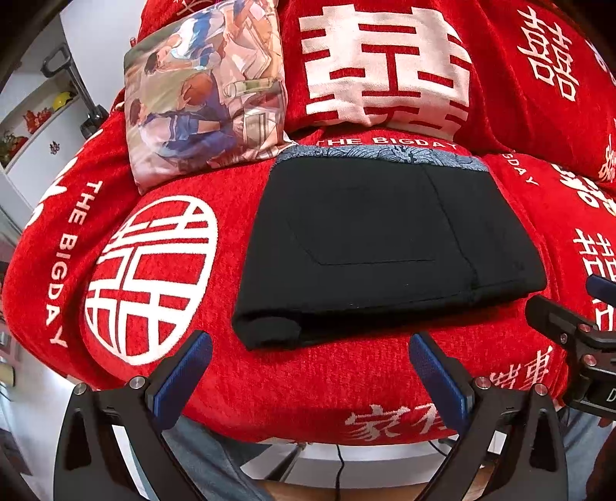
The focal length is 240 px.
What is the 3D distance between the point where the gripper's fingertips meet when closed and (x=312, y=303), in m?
0.031

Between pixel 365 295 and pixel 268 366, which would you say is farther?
pixel 268 366

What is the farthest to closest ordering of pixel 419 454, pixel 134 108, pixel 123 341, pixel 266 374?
pixel 419 454 → pixel 134 108 → pixel 123 341 → pixel 266 374

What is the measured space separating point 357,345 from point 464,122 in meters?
0.512

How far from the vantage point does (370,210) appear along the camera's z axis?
0.197m

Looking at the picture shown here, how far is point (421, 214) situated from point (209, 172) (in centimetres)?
37.5

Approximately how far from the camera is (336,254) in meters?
0.178

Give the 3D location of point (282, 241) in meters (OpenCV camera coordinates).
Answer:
(-0.022, -0.017, 0.190)

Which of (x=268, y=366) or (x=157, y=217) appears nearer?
(x=268, y=366)

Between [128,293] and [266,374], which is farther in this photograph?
[128,293]

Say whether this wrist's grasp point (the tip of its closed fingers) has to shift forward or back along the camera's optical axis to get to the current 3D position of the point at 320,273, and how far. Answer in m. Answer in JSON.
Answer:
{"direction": "forward", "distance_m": 0.041}

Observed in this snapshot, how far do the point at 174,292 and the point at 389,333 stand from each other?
0.244 metres

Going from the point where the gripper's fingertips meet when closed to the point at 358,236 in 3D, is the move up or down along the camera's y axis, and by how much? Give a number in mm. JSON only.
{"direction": "up", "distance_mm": 56}

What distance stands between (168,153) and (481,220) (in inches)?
19.24

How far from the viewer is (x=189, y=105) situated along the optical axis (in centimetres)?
29.9

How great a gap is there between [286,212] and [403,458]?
2.299 feet

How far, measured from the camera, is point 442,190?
0.667 feet

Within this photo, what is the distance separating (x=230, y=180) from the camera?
1.184ft

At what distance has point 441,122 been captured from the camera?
392 mm

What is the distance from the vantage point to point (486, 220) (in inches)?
7.08

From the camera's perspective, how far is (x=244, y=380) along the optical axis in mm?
207

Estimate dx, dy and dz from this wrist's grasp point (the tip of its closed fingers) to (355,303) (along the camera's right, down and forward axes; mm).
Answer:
(31, -8, 26)

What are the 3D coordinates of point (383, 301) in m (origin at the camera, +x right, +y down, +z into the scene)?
(0.050, 0.026, 0.155)

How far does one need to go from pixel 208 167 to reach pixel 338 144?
24.4 cm

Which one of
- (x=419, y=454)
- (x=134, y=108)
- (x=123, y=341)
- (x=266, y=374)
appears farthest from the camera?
(x=419, y=454)

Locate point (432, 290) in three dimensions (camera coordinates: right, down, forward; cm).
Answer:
(8.8, 2.0, 15.3)

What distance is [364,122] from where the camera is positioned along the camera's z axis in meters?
0.406
